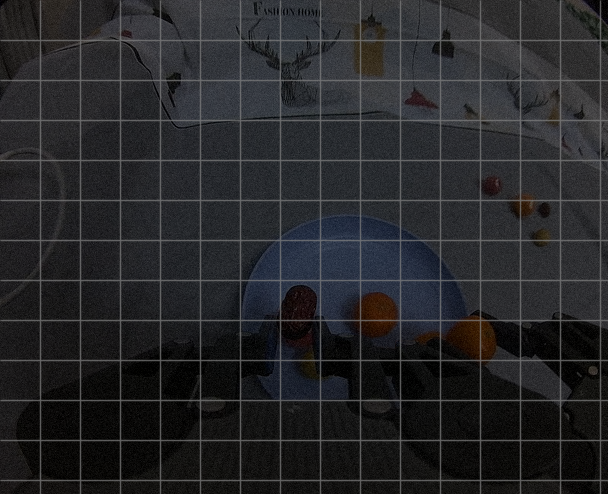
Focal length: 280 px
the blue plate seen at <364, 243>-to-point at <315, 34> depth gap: 13.1 cm
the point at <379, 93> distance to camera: 44.5 cm
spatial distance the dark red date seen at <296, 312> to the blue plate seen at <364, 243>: 13.7 cm
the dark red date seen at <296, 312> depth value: 15.1 cm
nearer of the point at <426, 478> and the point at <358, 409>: the point at <426, 478>
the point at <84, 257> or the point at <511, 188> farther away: the point at <511, 188>
